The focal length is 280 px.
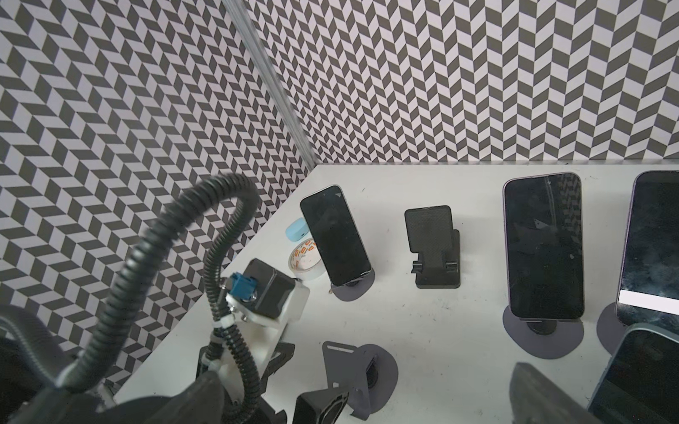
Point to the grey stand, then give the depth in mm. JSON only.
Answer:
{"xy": [355, 376], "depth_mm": 314}

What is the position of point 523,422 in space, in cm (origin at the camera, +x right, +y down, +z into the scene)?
(5.5, 5.9, 7.8)

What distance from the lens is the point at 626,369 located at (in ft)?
0.54

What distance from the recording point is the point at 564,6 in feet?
1.32

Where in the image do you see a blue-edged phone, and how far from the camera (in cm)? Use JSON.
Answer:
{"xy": [667, 397], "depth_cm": 14.6}

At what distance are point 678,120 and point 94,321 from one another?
3.481 feet

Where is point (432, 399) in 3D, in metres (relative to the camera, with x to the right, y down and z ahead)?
(0.114, 0.216, 0.327)

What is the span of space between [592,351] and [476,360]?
0.412 feet

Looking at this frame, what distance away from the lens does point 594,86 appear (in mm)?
433

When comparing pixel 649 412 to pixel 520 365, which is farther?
pixel 649 412

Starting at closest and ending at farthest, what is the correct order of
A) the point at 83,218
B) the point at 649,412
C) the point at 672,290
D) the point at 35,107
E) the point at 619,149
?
1. the point at 649,412
2. the point at 672,290
3. the point at 619,149
4. the point at 35,107
5. the point at 83,218

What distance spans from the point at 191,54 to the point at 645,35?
812mm

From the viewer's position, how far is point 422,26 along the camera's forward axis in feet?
1.71

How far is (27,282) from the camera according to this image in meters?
0.50

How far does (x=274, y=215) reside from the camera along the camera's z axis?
0.79 metres

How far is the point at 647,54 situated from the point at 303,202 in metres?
0.53

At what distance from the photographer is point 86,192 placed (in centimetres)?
55.2

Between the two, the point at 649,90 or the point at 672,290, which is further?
the point at 649,90

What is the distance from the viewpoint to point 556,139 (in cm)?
50.5
